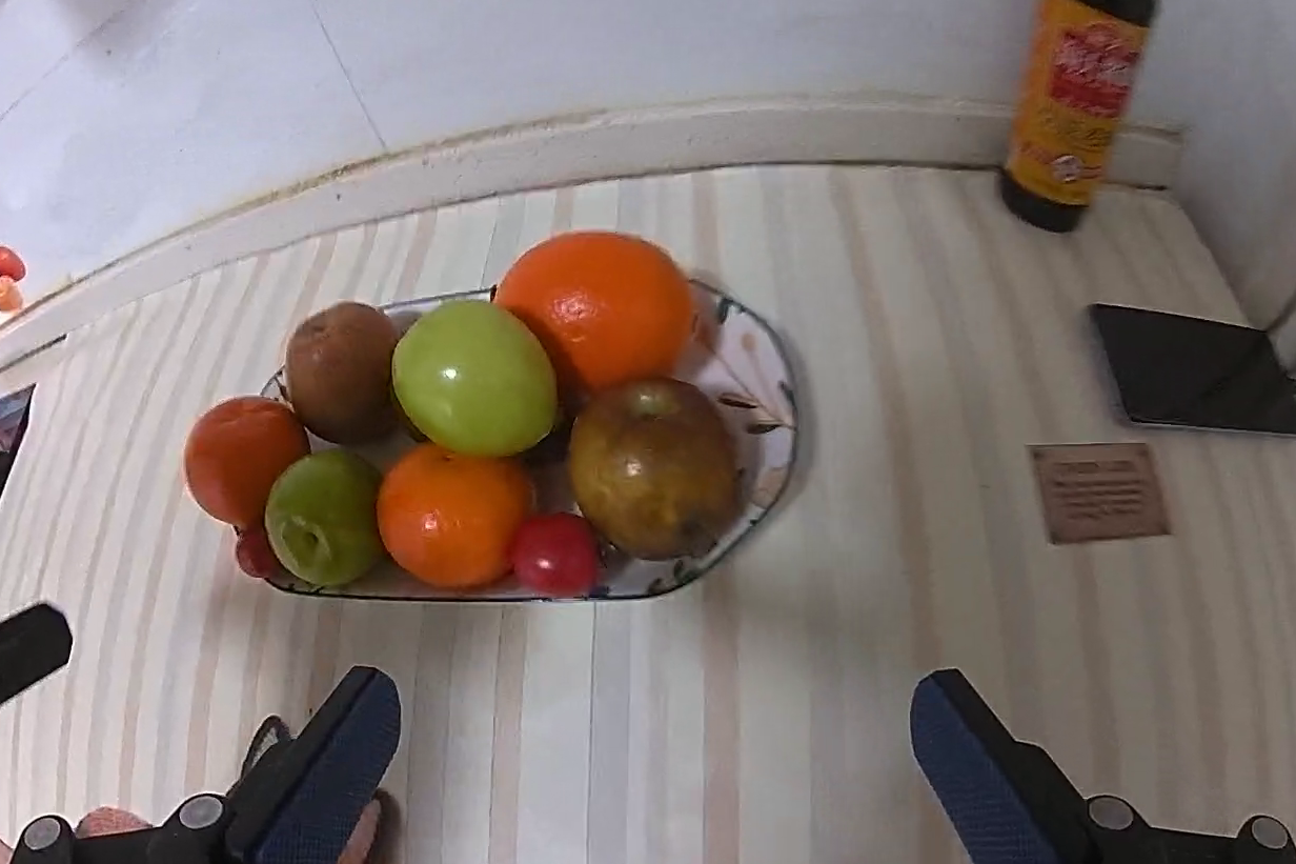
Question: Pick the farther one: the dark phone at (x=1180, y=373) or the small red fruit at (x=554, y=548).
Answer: Farther: the dark phone

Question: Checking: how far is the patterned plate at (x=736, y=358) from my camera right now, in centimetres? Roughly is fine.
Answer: 28 cm or so.

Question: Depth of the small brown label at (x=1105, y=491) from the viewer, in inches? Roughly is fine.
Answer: Looks like 10 in.

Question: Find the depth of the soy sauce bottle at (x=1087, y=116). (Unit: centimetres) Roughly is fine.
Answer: That's 24 cm.

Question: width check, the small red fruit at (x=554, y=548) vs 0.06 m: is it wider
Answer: no

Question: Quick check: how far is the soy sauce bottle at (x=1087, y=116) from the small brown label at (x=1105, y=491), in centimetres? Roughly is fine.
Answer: approx 20 cm

